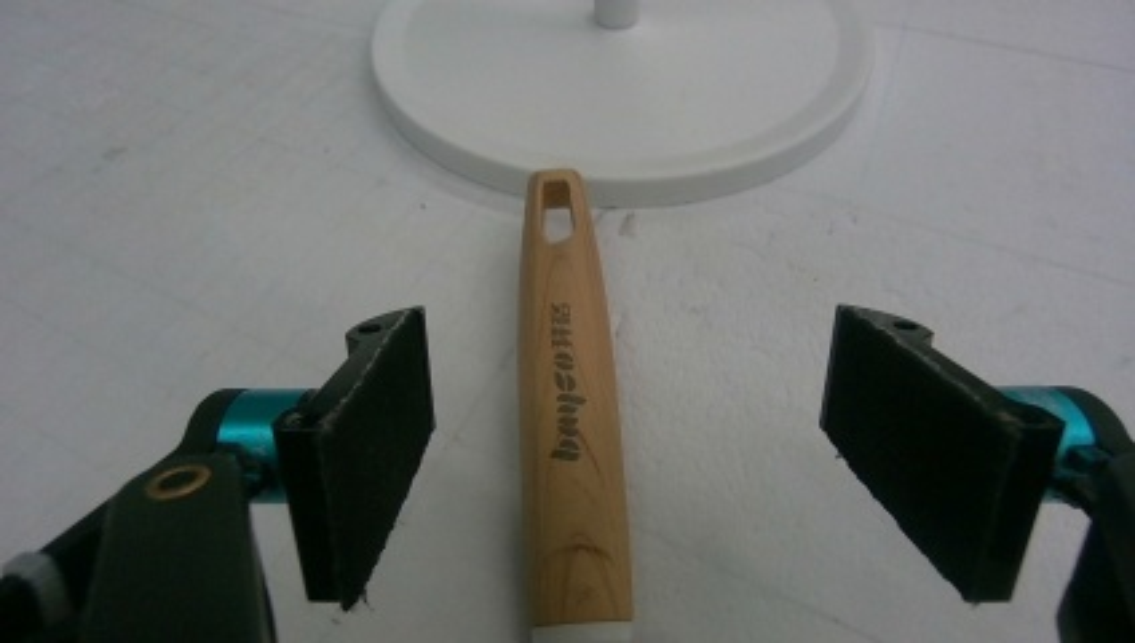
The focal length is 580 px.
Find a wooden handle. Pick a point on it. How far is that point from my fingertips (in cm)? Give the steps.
Where the fingertips would meet: pixel (613, 354), depth ~ 11.2 cm
Wooden handle: pixel (576, 537), depth ~ 11.6 cm
Forward = object depth - fingertip depth = 11.6 - 11.2 = 0.4 cm
Right of the fingertips ~ -0.7 cm
Down from the fingertips ~ 3.7 cm
Straight-line distance = sqrt(forward**2 + right**2 + down**2) = sqrt(0.4**2 + (-0.7)**2 + 3.7**2) = 3.8 cm
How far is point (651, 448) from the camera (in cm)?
14.6
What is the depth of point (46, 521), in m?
0.14
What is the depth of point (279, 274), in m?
0.18
